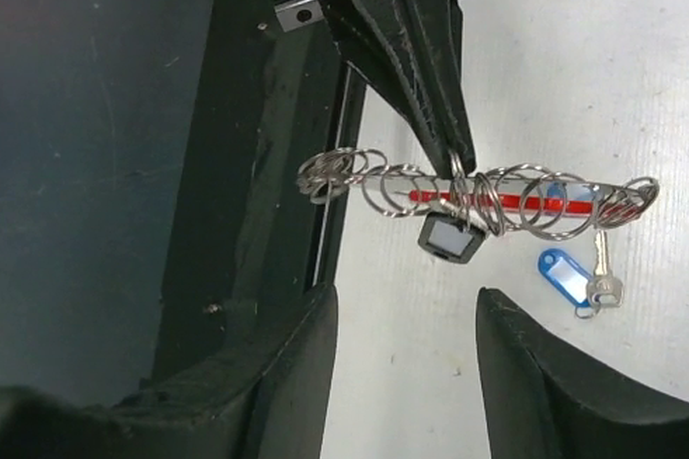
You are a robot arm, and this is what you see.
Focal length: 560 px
Suppose a hand passes sideways just in front of the lens, blocking the blue-tagged key near (571,277) later than the black tag near (448,236). From which side, left or right, did it enter?
(A) left
(B) right
Answer: (A) left
If this photo were printed mirror-reversed across a two-page spread, which page would the black tag near (448,236) be on, left or right?
(A) right
(B) left
Answer: (B) left
Does reaching the black tag near (448,236) with the camera take a longer move than reaching the blue-tagged key near (571,277)?
(A) no
(B) yes
Answer: (A) no
Suppose you skip the black tag near (448,236) except when it is nearer the camera than the blue-tagged key near (571,277). Do you skip the black tag near (448,236)?
(A) yes
(B) no
Answer: (B) no
